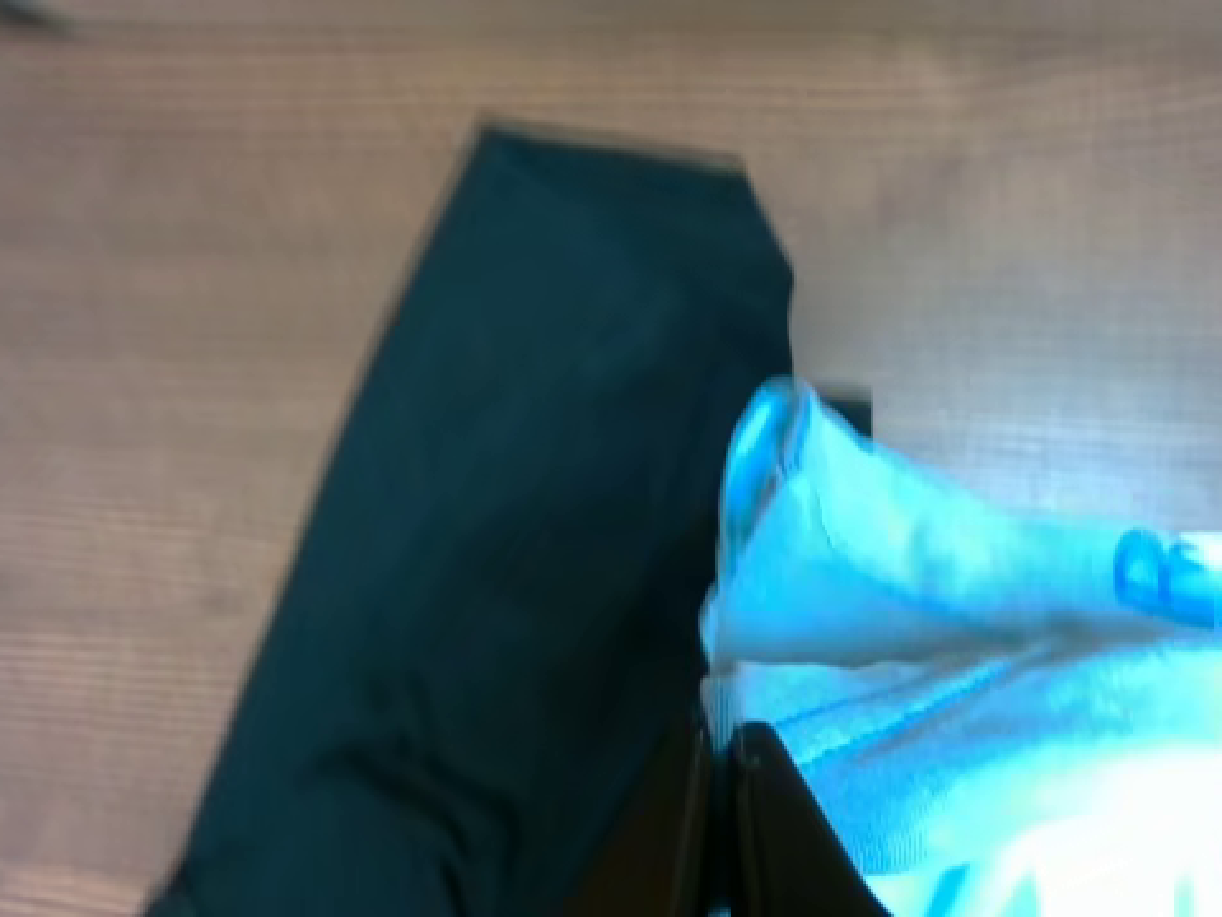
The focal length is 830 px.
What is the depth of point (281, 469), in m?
0.355
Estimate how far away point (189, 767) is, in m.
0.344
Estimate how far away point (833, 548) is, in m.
0.305
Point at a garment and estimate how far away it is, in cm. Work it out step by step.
Position in the image: (479, 671)
Opposite edges: (320, 493), (696, 643)
Size in pixels = sqrt((696 - 320)^2 + (643 - 493)^2) = 405 px
Real size ≈ 16.9 cm
Depth = focal length * real size / size in pixels = 830 * 16.9 / 405 = 34.6 cm
